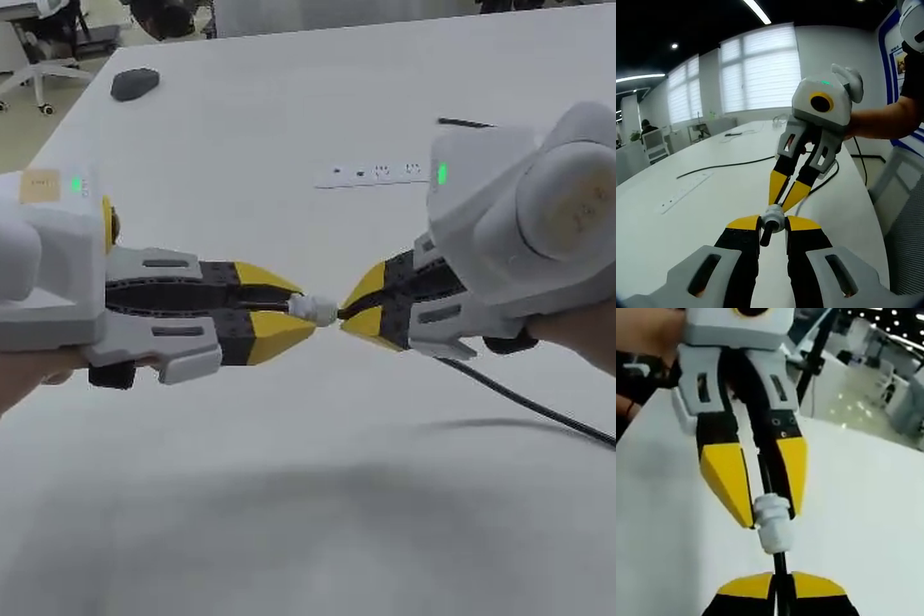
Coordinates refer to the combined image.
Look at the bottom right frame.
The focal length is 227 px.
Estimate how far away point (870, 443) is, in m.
0.642
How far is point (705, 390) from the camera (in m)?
0.134
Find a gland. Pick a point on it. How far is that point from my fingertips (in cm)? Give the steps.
Where the fingertips would meet: at (779, 566), depth ≈ 12.5 cm
Gland: at (772, 520), depth ≈ 11.4 cm
Forward = object depth − fingertip depth = 11.4 − 12.5 = -1.1 cm
Right of the fingertips ≈ -0.4 cm
Down from the fingertips ≈ -3.3 cm
Distance = √(forward² + right² + down²) = √((-1.1)² + (-0.4)² + (-3.3)²) = 3.5 cm
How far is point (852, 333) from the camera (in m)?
4.743
